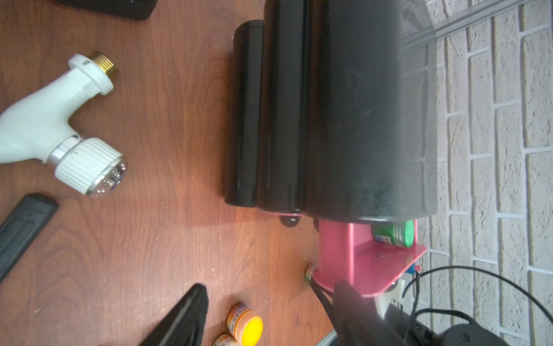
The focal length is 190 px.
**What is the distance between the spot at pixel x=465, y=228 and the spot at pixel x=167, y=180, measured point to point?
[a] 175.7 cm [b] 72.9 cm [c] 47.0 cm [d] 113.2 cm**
b

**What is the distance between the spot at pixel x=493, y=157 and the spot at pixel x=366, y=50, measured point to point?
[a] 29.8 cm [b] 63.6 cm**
b

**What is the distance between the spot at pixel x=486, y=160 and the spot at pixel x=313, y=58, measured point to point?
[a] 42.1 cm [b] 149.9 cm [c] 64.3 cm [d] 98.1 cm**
c

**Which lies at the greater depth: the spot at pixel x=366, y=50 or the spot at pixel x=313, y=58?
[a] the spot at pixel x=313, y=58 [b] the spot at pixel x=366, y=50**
a

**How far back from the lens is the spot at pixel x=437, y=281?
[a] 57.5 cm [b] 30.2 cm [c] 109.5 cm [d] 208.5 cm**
a

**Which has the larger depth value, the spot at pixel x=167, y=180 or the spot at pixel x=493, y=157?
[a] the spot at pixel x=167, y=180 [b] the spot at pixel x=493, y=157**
b

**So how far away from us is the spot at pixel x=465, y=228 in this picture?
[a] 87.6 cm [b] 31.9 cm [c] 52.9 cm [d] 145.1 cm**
c

